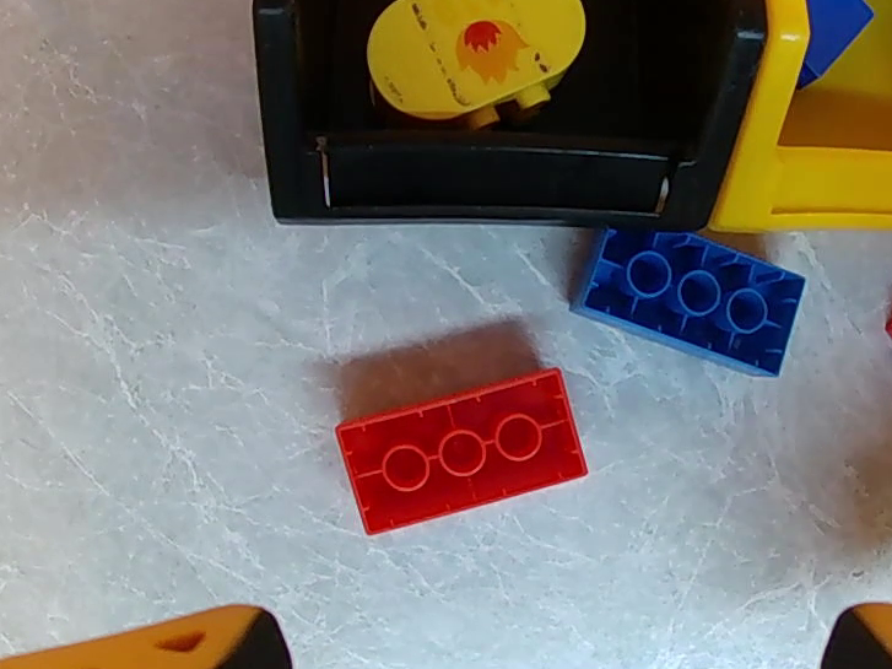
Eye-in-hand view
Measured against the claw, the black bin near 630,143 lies right.
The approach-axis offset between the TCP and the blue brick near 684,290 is 5.7 inches.
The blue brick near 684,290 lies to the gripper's right.
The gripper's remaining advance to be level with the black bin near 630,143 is 5.5 inches.
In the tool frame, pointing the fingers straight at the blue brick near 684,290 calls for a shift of 2.2 inches right and 1.7 inches down.
